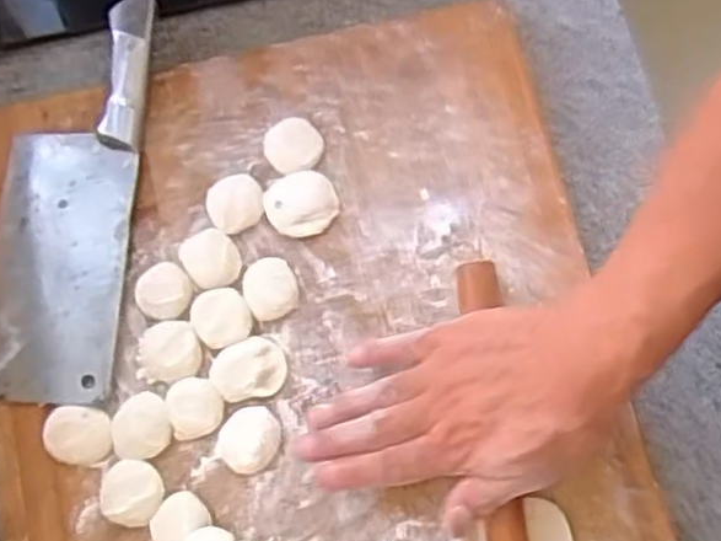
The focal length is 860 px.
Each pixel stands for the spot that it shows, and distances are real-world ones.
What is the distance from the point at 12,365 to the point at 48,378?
0.026m

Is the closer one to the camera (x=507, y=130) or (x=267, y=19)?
(x=507, y=130)

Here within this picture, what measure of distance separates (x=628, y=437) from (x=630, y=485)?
3.1 cm

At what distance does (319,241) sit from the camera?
56.4 centimetres

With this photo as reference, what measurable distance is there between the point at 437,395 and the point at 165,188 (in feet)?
0.785

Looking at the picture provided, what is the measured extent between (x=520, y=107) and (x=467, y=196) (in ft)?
0.246

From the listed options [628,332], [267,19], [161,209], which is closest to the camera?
[628,332]

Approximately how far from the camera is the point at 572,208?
0.582 metres

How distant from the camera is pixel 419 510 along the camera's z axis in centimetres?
49.9

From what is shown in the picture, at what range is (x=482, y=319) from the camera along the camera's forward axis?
491mm

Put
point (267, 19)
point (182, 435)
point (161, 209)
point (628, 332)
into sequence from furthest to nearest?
point (267, 19) > point (161, 209) > point (182, 435) > point (628, 332)

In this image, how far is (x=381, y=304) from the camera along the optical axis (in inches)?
21.59

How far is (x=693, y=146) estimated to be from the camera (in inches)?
15.42

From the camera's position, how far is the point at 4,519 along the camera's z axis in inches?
20.46

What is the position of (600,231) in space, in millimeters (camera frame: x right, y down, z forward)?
(163, -26, 580)

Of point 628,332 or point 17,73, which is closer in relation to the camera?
point 628,332

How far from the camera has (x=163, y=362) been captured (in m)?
0.531

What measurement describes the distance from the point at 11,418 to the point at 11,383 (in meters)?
0.022

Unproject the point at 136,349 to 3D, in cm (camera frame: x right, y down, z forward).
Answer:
(-14.1, 5.1, 54.9)

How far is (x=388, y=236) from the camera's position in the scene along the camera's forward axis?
0.563 meters

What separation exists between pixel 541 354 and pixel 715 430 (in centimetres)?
15.5

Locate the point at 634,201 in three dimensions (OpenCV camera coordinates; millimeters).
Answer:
(188, -47, 587)

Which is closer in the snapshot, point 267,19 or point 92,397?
point 92,397
